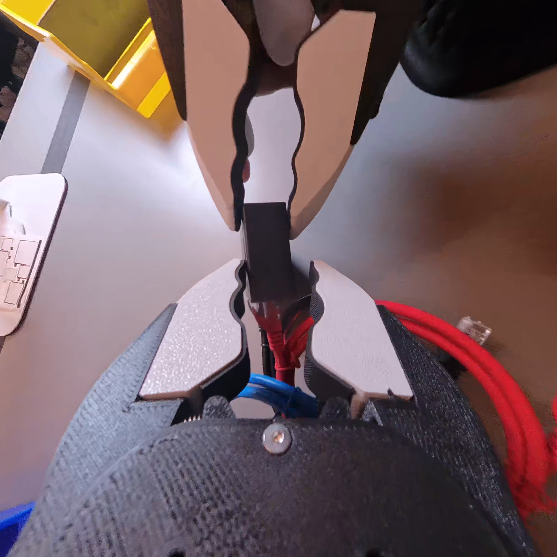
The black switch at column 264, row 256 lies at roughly 12.3 centimeters from the camera.
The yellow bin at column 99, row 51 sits 32.2 centimeters from the camera.
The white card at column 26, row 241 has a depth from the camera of 31.1 centimeters.
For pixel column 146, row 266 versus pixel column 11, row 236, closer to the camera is pixel column 146, row 266.
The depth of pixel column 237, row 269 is 11.4 centimeters.
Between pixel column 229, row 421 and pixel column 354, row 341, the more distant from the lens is pixel column 354, row 341.
